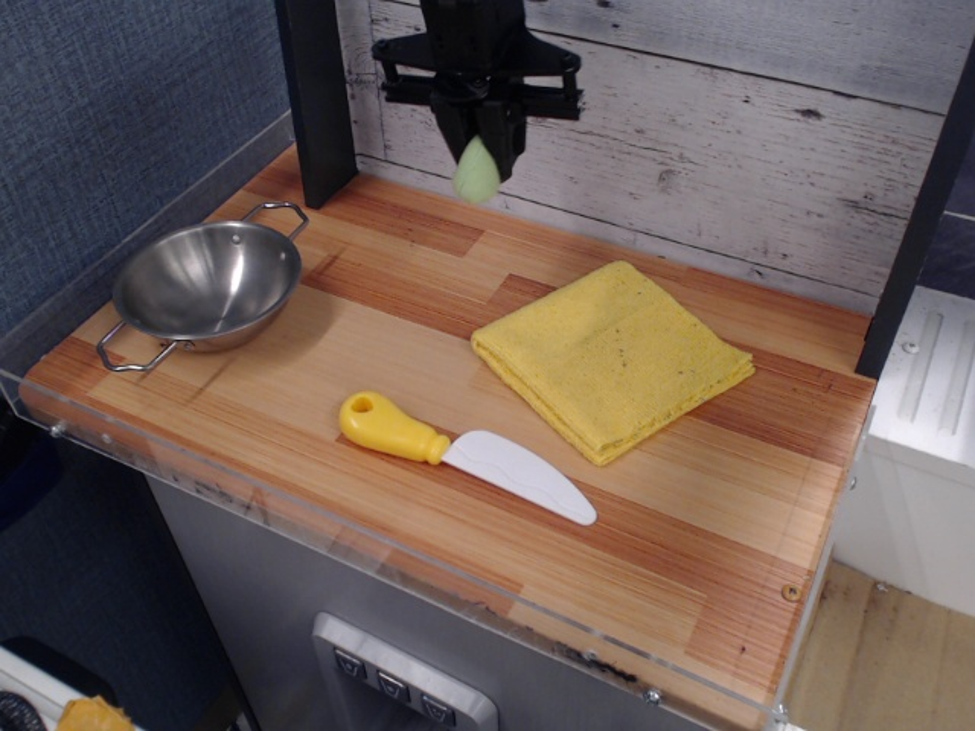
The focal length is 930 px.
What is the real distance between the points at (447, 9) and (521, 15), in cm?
5.3
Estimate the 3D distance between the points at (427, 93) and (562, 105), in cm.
6.5
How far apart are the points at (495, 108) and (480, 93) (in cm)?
1.5
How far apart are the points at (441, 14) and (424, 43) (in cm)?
3.9
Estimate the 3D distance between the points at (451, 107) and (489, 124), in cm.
2.0
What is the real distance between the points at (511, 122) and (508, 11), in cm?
4.8
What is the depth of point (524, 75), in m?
0.411
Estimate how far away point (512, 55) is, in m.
0.418
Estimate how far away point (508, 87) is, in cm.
42.5
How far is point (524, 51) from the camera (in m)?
0.419
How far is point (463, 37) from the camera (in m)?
0.402
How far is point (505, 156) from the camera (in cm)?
45.1
